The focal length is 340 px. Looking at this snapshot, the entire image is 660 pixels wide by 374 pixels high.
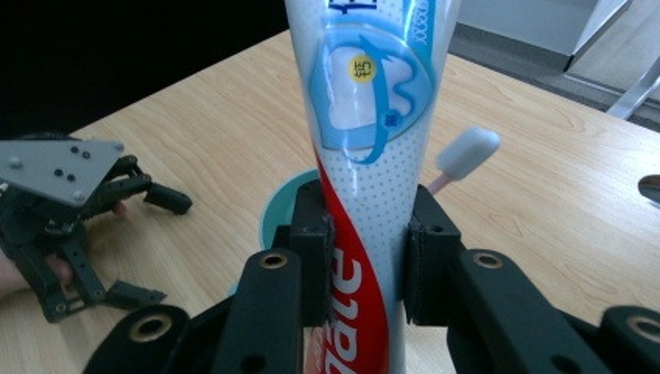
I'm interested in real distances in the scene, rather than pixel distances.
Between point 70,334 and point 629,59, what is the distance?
1.989 metres

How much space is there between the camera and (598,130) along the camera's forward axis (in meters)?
0.368

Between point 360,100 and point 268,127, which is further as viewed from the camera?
point 268,127

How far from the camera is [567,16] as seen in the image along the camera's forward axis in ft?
4.231

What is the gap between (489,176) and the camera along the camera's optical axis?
339mm

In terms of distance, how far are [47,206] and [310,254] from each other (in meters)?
0.243

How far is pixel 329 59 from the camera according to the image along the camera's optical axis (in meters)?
0.067

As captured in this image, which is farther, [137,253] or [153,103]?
[153,103]

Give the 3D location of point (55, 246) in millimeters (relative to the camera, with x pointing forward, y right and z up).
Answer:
(242, -197, -44)

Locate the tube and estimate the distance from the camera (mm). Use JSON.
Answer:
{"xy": [366, 194], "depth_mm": 75}

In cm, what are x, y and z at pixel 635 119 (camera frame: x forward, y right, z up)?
(121.9, 111.1, 24.4)

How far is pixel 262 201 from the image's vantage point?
1.118 ft

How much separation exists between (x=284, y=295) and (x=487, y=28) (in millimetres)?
1784

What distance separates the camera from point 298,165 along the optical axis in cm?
36.9

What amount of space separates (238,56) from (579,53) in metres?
1.528

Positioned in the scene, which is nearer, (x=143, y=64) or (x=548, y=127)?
(x=548, y=127)

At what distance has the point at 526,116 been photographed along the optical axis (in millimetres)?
391

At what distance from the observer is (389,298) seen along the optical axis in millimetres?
82
